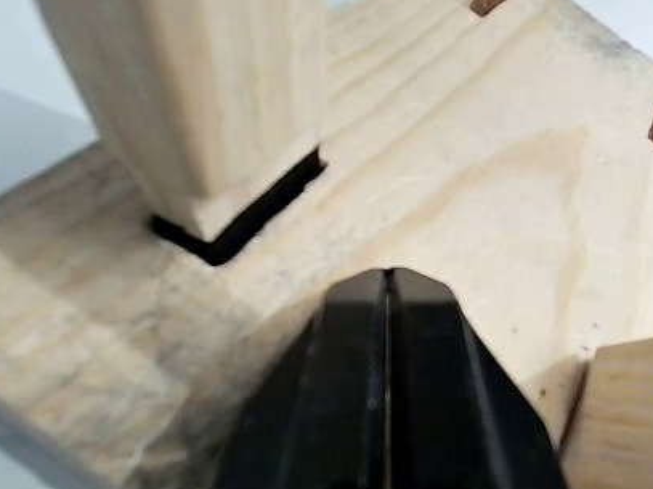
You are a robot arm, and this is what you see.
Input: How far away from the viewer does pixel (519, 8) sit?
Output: Pixel (519, 8) sits about 17.9 cm away.
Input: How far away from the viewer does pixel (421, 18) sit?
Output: Pixel (421, 18) sits about 15.7 cm away.
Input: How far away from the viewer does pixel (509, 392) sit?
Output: Pixel (509, 392) sits about 6.4 cm away.
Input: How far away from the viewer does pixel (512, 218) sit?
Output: Pixel (512, 218) sits about 12.3 cm away.
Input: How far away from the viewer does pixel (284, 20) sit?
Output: Pixel (284, 20) sits about 6.6 cm away.
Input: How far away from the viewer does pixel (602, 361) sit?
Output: Pixel (602, 361) sits about 10.5 cm away.
